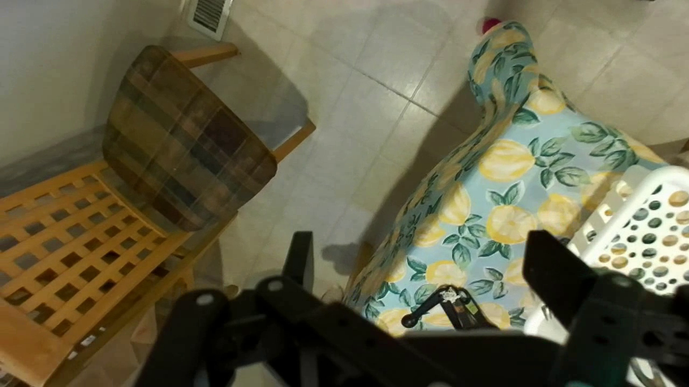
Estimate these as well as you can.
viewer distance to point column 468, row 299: 0.74 metres
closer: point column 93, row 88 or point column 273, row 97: Point column 93, row 88
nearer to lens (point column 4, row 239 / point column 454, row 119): Point column 4, row 239
